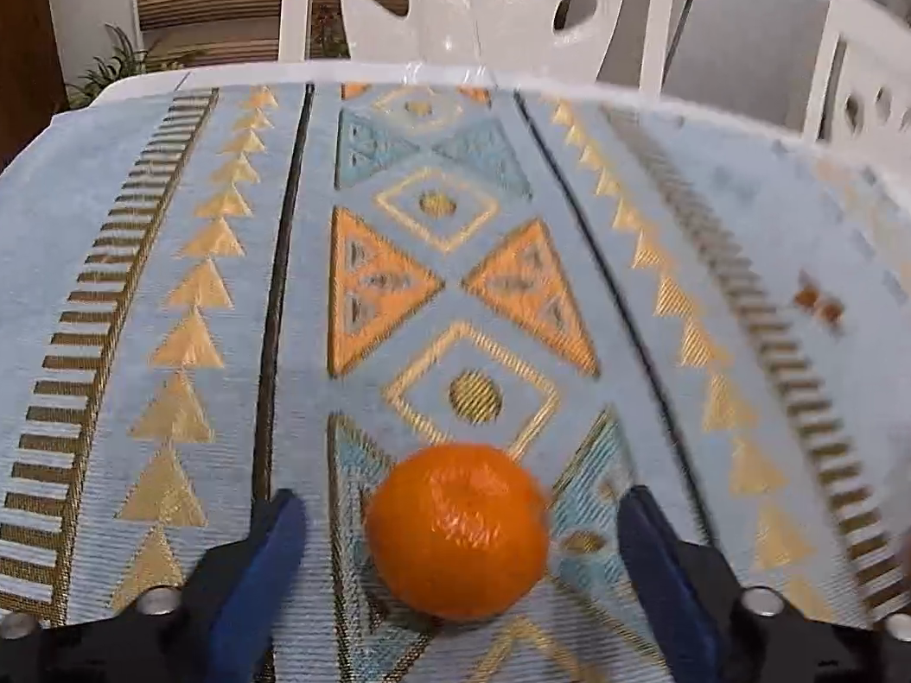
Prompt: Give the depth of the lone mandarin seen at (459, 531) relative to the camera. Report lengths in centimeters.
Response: about 10.5 centimeters

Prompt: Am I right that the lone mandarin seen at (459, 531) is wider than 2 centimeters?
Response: yes

